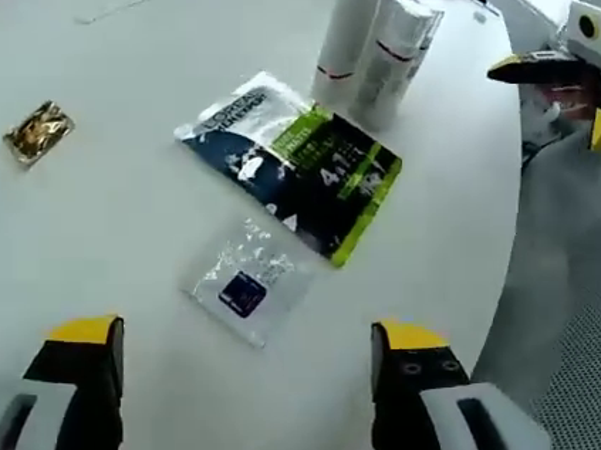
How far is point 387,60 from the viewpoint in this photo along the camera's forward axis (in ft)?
0.659

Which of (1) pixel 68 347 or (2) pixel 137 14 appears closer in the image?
(1) pixel 68 347

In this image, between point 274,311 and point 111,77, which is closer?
point 274,311

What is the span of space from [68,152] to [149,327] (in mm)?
155

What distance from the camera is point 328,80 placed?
24.5 cm

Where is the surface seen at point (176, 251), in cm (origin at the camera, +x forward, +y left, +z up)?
(17.8, 7.7, -1.8)

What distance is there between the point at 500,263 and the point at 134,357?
0.304 meters

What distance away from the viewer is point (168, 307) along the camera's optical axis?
16.3 centimetres

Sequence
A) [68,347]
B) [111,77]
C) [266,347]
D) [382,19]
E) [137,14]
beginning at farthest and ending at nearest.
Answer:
[137,14] → [111,77] → [382,19] → [266,347] → [68,347]

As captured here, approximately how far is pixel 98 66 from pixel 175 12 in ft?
0.479

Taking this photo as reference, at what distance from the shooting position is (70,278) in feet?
0.491

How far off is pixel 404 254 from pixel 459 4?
1.031m

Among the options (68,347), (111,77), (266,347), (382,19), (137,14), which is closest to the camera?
(68,347)

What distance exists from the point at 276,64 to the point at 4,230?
299mm

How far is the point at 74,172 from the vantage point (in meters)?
0.178

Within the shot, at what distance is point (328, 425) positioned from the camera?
0.156 metres

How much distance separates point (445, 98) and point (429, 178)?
159mm

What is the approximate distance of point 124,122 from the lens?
0.680ft

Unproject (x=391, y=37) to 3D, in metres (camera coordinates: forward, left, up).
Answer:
(0.188, -0.075, 0.136)

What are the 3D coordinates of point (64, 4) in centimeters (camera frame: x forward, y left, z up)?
(27.7, 37.8, 36.2)

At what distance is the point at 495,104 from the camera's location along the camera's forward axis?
38.3 centimetres

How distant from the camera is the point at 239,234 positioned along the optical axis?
0.193m

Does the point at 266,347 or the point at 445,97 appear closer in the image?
the point at 266,347
